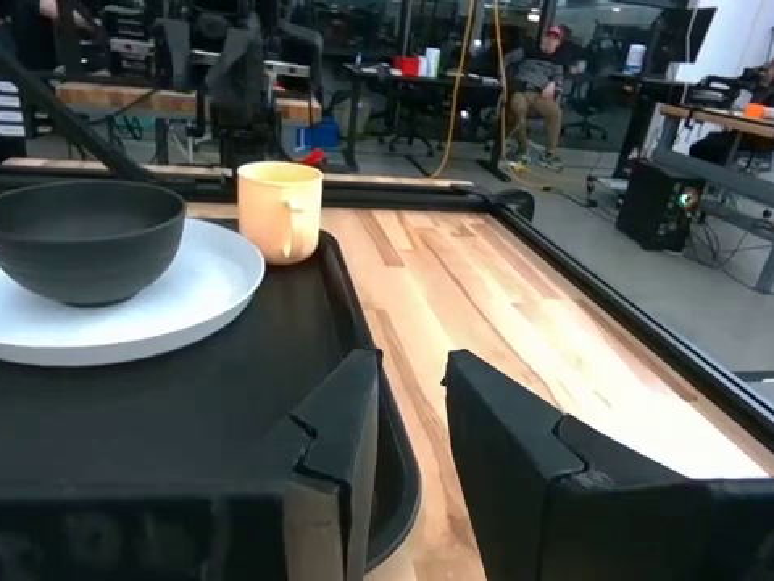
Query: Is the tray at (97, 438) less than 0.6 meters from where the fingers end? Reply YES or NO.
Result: YES
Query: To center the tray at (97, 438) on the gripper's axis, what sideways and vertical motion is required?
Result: left: 0.171 meters / down: 0.130 meters
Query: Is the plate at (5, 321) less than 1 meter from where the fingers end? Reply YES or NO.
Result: YES
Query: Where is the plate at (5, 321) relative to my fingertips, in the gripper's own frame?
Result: left: 0.282 meters / down: 0.100 meters / forward: 0.255 meters
